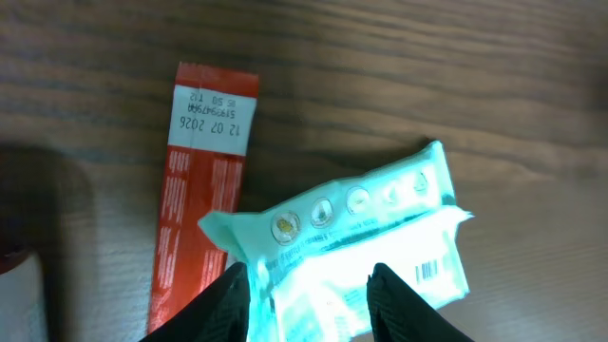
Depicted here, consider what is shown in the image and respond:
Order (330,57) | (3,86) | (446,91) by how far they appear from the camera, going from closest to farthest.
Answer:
(3,86), (330,57), (446,91)

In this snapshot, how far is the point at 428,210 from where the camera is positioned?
0.497 ft

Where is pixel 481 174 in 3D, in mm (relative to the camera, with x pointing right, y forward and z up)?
(104, 183, -2)

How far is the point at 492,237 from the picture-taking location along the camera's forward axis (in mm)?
190

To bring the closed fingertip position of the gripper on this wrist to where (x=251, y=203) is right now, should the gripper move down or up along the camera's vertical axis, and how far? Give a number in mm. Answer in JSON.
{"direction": "up", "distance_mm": 19}

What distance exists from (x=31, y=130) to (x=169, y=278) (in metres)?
0.075

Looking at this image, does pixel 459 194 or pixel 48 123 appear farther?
pixel 459 194

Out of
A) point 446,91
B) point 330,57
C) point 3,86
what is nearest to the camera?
point 3,86

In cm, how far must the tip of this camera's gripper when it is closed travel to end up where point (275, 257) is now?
2.5

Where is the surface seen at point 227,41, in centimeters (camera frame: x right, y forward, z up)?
(-3.4, 13.4, 5.7)

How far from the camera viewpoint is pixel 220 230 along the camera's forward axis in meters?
0.115

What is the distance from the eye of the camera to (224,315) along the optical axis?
0.223ft

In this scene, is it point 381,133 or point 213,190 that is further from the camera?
point 381,133

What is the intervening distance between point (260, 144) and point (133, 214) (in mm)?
60

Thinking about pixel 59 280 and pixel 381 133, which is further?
pixel 381 133

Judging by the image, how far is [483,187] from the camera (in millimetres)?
185

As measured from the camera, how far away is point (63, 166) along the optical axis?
0.117 metres

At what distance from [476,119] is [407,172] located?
69 mm

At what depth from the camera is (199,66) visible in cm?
13.0

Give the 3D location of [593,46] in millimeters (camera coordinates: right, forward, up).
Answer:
(195, 208, 85)

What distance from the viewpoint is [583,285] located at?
22.1 cm

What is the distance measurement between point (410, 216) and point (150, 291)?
0.121 metres

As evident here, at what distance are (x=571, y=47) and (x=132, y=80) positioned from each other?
0.857ft

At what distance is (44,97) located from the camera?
0.374 ft

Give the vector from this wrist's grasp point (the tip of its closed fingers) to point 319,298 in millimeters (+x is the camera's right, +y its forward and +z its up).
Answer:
(7, 34, -20)

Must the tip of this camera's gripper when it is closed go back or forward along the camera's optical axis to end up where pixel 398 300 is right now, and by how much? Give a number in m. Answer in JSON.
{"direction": "back", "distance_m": 0.026}
